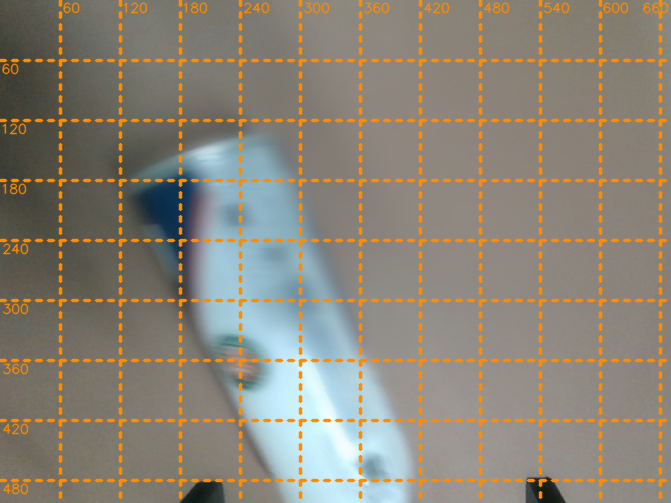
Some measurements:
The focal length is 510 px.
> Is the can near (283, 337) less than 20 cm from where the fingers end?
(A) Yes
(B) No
A
